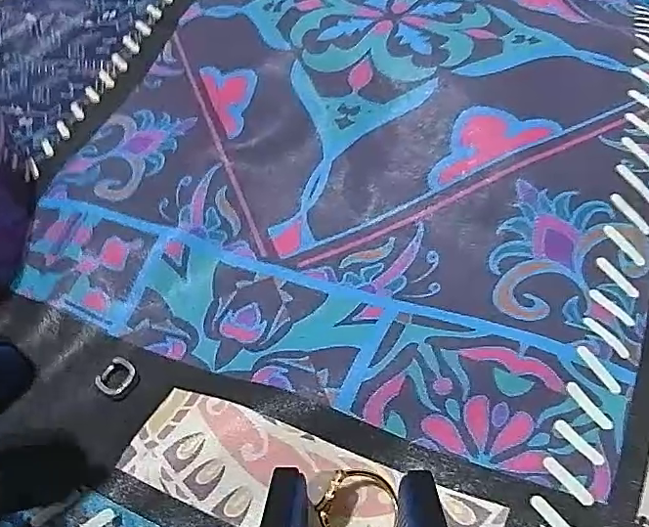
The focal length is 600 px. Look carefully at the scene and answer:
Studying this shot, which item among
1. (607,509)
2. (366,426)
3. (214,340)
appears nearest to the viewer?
(607,509)

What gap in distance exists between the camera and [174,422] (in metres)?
0.139

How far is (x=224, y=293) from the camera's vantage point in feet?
0.533

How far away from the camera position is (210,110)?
0.657ft

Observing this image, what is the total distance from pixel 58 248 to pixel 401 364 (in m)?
0.111

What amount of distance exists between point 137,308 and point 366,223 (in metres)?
0.068

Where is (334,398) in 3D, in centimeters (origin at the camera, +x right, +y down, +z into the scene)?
(0.2, 3.2, 13.9)

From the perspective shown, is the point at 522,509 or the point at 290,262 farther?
the point at 290,262

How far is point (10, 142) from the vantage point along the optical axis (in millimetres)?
193

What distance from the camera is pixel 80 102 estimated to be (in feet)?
0.742

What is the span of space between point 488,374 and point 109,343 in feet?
0.325

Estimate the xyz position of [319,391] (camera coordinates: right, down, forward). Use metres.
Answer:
(-0.001, 0.030, 0.141)

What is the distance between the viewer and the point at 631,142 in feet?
0.534

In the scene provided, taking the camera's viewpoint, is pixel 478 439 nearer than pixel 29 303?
Yes

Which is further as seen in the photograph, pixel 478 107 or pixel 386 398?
pixel 478 107

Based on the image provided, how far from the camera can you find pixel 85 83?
0.764 ft

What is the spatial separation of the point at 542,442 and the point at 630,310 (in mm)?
46

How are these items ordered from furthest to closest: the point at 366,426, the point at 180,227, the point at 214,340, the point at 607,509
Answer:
the point at 180,227 > the point at 214,340 > the point at 366,426 > the point at 607,509

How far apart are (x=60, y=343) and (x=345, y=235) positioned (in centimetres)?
8.6

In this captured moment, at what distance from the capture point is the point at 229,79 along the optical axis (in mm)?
206

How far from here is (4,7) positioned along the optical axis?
290mm

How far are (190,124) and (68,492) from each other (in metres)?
0.127

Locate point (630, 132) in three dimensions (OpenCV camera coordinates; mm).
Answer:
(92, -42, 164)
